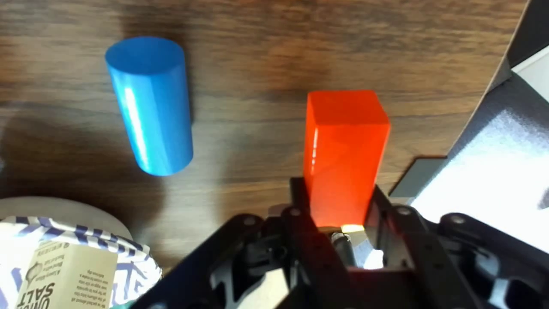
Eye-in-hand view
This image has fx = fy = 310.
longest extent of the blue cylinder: 64 mm
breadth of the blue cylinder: 28 mm
